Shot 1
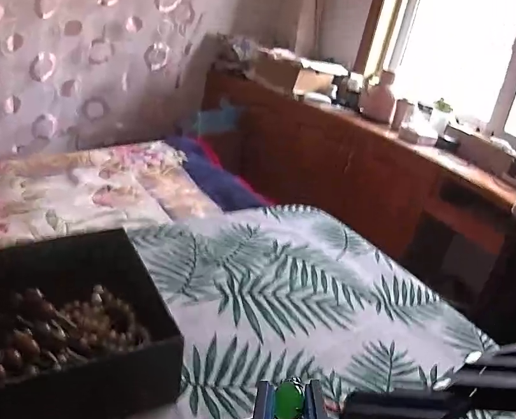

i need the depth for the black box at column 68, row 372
0.163 metres.
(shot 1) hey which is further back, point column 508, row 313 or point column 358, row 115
Point column 358, row 115.
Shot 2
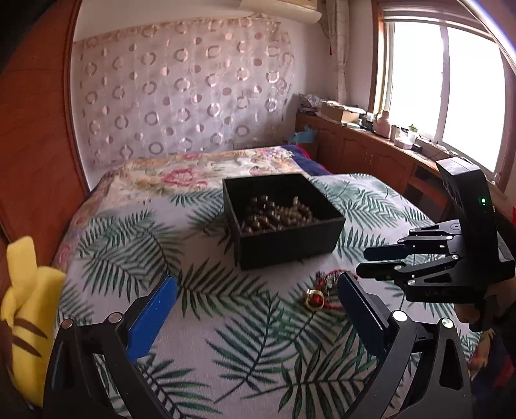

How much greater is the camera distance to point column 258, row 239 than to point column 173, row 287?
0.091 metres.
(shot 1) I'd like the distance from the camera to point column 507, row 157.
1.354 metres.
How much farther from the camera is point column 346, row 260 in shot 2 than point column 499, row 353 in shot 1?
0.071 metres.
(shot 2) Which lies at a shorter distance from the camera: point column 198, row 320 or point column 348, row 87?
Point column 198, row 320.
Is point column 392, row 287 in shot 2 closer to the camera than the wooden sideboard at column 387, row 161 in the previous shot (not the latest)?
Yes.
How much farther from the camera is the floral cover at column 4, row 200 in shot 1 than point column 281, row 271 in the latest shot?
0.748 metres.
